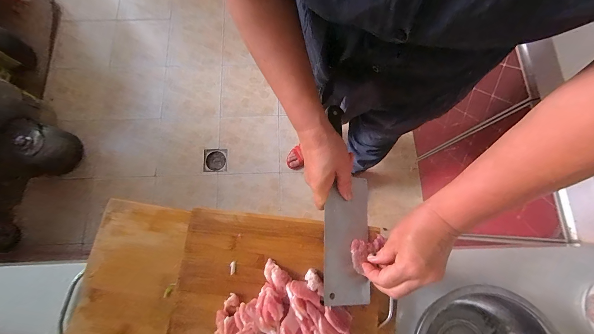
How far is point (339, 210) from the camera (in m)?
0.36
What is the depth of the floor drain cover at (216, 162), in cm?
126.1
